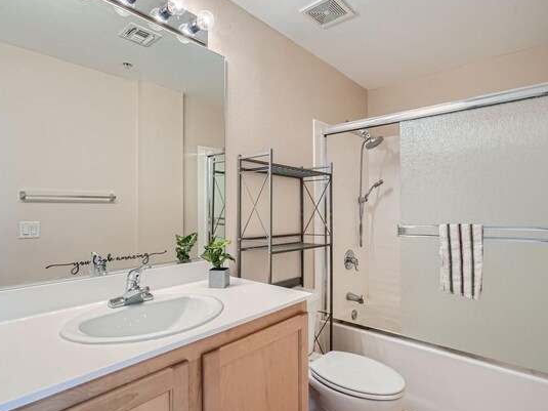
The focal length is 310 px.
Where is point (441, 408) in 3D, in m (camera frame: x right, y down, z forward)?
(0.96, 1.17, 1.78)

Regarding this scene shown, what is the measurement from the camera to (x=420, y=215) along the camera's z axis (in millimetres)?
1941

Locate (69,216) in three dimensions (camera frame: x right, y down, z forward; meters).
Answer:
(-0.75, 0.04, 1.12)

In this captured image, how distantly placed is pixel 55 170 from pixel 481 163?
2.09 meters

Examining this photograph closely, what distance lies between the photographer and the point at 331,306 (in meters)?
2.15

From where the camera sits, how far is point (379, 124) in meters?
2.08

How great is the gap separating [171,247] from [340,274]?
5.08 feet

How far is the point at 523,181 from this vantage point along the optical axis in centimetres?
169

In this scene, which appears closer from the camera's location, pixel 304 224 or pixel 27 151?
pixel 27 151

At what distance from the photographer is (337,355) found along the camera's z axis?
1777 millimetres

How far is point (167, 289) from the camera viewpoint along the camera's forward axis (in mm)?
1373

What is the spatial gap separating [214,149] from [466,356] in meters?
1.81

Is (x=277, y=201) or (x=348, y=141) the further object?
(x=348, y=141)

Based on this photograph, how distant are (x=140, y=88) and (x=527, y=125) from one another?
1946 millimetres

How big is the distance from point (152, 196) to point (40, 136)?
17.8 inches

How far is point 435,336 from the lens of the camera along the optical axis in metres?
1.90

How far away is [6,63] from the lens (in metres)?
0.99

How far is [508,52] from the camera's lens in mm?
2289

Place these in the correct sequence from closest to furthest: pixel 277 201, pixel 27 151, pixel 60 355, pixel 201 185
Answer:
1. pixel 60 355
2. pixel 27 151
3. pixel 201 185
4. pixel 277 201

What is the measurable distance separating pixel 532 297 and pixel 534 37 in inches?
67.0

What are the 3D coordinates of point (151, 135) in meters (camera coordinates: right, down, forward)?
(-0.54, -0.31, 1.36)

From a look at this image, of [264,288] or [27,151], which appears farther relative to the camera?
[264,288]

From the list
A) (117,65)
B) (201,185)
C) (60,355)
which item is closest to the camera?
(60,355)
